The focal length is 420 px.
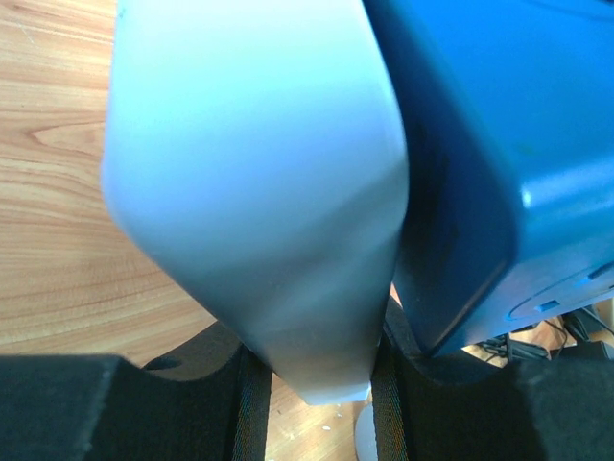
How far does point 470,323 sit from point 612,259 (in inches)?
0.83

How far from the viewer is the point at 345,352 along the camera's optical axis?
93mm

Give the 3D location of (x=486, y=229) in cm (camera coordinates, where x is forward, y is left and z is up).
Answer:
(4.4, -2.0, 0.0)

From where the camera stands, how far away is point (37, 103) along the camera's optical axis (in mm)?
182

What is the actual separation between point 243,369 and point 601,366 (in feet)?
0.200

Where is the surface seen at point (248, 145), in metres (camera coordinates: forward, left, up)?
(0.042, 0.006, 0.008)

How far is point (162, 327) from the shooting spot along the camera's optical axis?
17.5 centimetres

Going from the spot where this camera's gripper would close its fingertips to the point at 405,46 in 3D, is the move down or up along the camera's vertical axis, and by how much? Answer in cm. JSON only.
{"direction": "up", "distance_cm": 4.1}

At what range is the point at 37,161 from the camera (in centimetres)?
17.3

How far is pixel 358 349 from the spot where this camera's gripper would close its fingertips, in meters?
0.056

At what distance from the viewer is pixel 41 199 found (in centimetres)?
16.8

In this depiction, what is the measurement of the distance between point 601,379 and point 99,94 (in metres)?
0.224

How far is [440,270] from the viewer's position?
5.9 centimetres

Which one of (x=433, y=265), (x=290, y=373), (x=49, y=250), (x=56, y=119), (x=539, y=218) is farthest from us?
(x=56, y=119)

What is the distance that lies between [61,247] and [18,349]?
40 mm

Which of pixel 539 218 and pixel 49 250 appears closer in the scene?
pixel 539 218

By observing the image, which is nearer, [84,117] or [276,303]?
[276,303]

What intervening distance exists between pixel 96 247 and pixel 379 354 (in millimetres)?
126

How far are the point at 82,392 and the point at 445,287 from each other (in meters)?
0.047

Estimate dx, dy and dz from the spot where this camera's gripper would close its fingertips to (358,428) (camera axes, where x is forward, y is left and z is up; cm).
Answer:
(6.3, -2.0, -8.3)

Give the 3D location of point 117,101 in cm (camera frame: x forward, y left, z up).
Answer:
(4.3, 1.9, 1.3)

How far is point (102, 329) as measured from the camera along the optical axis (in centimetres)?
16.1

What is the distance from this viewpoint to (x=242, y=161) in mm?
42

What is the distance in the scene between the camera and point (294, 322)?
0.070 m

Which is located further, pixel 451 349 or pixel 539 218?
pixel 451 349

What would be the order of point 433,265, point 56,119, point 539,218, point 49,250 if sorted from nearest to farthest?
point 539,218 < point 433,265 < point 49,250 < point 56,119

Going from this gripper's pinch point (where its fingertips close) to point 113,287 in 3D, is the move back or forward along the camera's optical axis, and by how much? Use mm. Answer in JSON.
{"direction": "forward", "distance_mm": 21}
